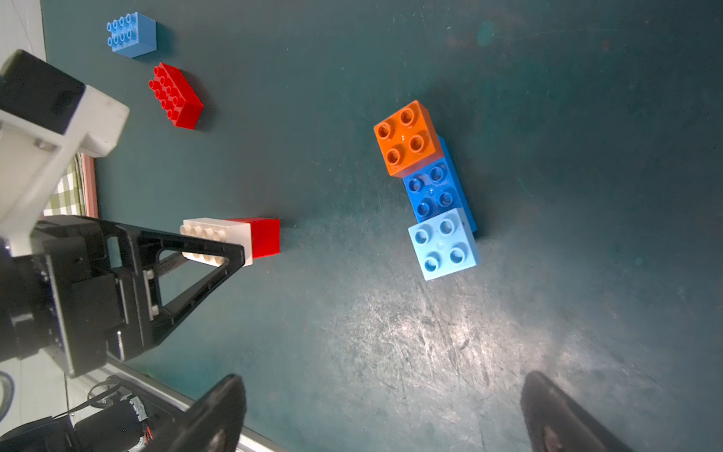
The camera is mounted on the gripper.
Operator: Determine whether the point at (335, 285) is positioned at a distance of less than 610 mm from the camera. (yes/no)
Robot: Yes.
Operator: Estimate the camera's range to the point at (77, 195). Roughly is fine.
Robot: ~467 mm.
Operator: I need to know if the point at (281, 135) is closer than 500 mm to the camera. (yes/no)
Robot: Yes.
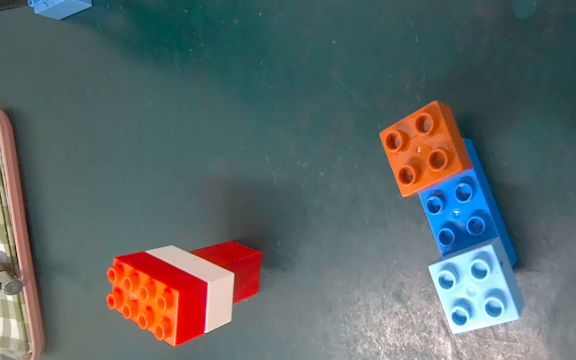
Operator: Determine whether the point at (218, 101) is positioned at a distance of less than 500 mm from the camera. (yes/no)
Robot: Yes.
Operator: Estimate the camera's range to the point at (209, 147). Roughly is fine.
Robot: ~314 mm.
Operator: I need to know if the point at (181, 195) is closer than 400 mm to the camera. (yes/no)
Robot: Yes.
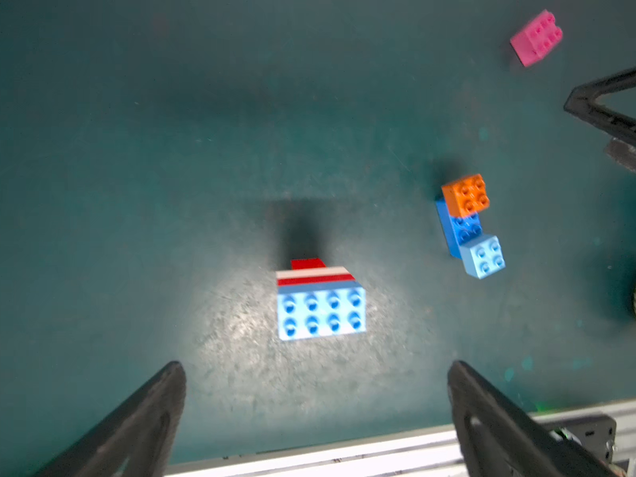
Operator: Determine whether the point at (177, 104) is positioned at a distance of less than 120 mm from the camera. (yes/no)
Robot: No.
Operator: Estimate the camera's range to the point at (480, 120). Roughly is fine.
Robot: ~292 mm.
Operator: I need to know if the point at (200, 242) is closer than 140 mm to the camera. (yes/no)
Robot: No.
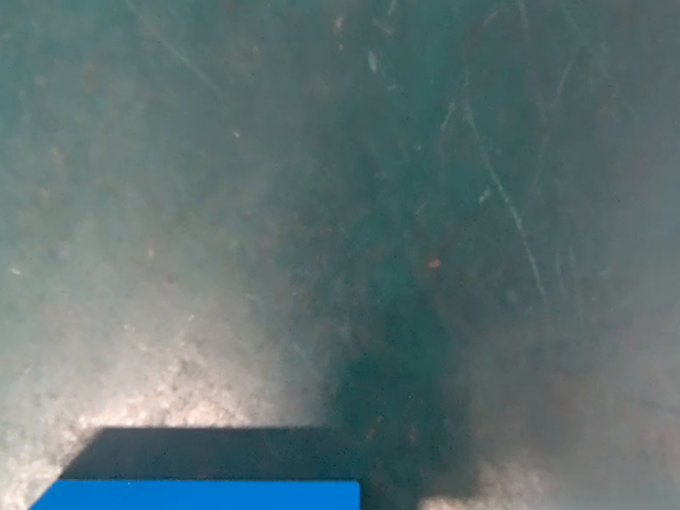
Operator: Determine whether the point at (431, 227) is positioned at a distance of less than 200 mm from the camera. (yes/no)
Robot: Yes.
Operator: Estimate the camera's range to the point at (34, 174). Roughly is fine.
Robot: ~115 mm.
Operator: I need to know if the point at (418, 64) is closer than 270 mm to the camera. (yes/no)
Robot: Yes.
